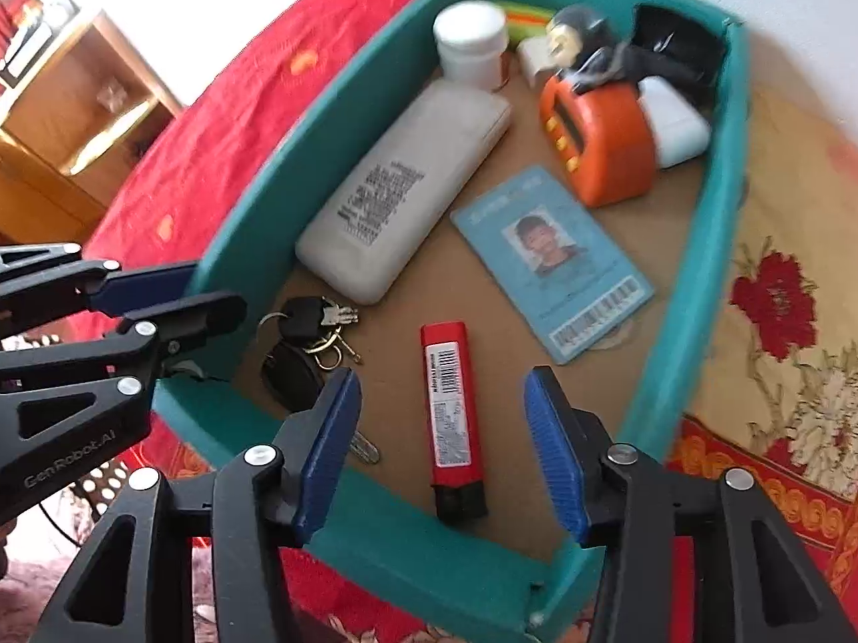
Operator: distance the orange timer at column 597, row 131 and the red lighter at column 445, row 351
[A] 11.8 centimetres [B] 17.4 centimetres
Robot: A
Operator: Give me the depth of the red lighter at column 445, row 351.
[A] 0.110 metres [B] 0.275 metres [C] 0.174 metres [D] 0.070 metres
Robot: C
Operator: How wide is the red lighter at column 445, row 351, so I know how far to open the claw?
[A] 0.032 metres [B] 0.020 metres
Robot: B
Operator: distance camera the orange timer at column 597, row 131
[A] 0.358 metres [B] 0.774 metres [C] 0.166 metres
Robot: C
